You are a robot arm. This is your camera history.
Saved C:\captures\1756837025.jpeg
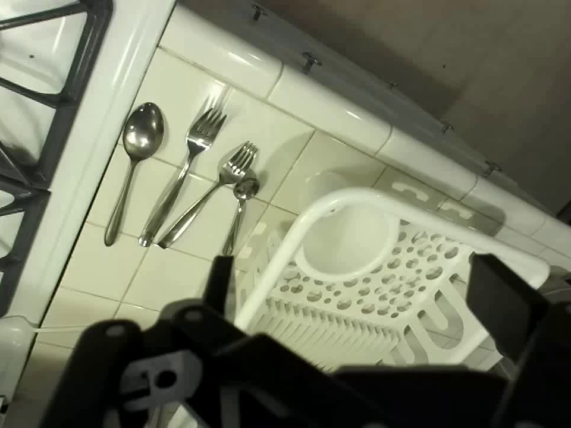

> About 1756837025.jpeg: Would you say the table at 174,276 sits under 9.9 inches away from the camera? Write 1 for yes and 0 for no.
0
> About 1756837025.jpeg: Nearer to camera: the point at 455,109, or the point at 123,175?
The point at 123,175.
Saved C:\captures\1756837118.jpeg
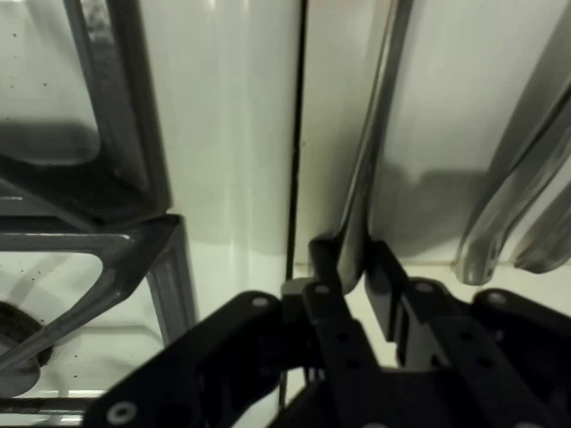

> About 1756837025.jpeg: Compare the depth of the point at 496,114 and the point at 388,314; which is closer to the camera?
The point at 388,314.
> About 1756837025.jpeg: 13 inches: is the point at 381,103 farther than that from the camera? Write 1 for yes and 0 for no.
1
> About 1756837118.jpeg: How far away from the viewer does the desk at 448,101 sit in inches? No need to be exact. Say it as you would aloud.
Five inches.
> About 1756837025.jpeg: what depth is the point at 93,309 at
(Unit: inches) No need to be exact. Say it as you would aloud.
Twenty-three inches.
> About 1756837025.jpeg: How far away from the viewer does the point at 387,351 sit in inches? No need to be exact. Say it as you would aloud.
Twenty-eight inches.
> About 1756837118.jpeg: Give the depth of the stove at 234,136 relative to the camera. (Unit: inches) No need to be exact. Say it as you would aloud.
Six inches.
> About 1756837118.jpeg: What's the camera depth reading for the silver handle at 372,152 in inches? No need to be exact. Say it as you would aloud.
Six inches.
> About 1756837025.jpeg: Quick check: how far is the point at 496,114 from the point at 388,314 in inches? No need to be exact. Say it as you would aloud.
Forty-four inches.
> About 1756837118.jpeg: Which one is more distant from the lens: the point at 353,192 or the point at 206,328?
The point at 353,192.
